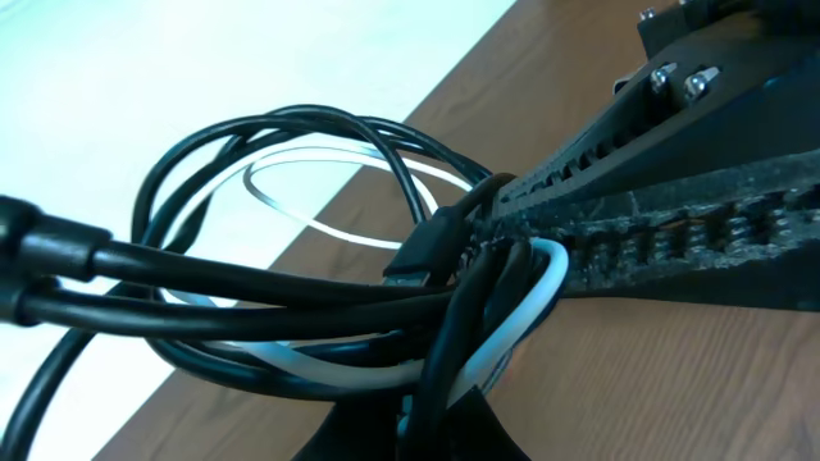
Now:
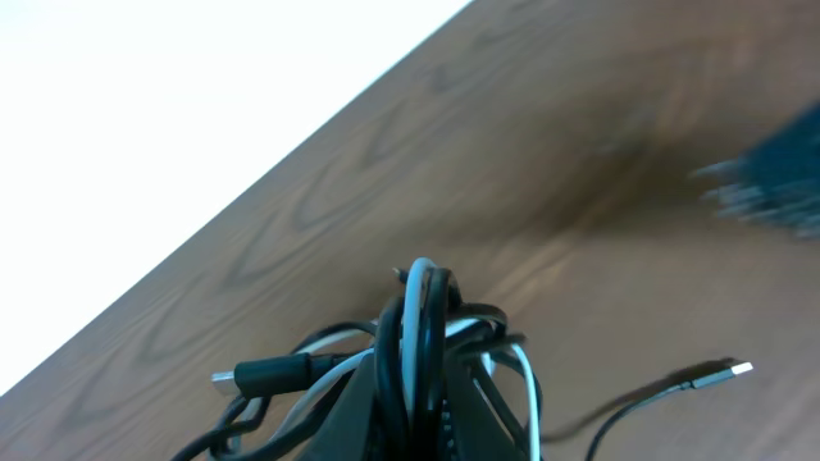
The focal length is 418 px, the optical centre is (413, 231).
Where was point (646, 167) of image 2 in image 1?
hidden
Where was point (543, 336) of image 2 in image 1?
[513, 422]
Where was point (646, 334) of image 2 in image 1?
[606, 407]
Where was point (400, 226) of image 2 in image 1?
hidden
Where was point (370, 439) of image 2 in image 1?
on the gripper
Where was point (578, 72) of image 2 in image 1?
[514, 161]
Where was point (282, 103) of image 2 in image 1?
[254, 226]
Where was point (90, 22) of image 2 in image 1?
[74, 194]
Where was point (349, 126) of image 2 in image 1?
[318, 236]
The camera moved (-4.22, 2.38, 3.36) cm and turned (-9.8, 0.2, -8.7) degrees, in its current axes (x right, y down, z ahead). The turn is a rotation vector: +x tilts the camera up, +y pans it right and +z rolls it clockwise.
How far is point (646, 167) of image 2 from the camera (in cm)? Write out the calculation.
Same point in image 1: hidden, so can't triangulate
Depth ≈ 37.8 cm
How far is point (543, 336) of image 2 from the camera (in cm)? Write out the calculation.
Same point in image 1: (513, 422)
Lens distortion: small
Corrected for the turn = (513, 422) rotated by (9.8, -0.2, 8.7) degrees = (482, 353)
Shift in x = 482 - 543 = -61 px
Pixels from centre = 482 - 413 = 69 px
Depth = (focal length · move right - pixels from centre · move ahead) / shift = (418 · (-4.22) - 69 · 3.36) / (-61) = (-1763.96 - 231.84) / (-61) = -1995.8 / (-61) = 32.7 cm
